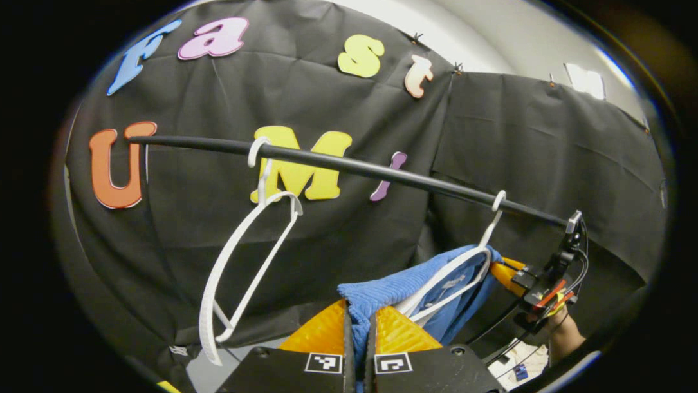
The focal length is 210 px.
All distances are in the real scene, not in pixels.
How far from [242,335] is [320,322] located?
3.799ft

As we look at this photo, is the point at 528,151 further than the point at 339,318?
Yes

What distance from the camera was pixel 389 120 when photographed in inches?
29.67

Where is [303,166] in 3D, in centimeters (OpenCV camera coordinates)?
(-13.7, -10.4, 60.5)

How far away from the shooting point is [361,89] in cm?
63.8

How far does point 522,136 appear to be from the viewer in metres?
0.565

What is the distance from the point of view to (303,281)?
2.660ft

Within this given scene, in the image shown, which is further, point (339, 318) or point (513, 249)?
point (513, 249)

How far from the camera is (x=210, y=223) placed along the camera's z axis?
1.678ft

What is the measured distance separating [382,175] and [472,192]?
0.094m

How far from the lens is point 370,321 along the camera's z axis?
103 millimetres

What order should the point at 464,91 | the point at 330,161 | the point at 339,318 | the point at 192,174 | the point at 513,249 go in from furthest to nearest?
1. the point at 464,91
2. the point at 513,249
3. the point at 192,174
4. the point at 330,161
5. the point at 339,318

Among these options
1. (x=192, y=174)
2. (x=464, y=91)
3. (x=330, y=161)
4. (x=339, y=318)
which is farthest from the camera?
(x=464, y=91)

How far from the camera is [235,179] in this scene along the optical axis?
1.724 ft

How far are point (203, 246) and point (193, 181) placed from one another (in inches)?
9.20

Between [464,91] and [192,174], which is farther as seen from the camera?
[464,91]

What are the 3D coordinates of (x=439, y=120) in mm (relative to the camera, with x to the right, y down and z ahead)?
(420, -413, 837)

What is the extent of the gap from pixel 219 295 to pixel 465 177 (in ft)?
3.839

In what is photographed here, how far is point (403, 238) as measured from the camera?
3.237 feet

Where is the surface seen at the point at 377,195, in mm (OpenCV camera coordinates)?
(115, -5, 805)

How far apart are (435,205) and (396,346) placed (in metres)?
0.935

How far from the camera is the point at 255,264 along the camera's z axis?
0.635 m

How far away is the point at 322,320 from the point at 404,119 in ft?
2.797
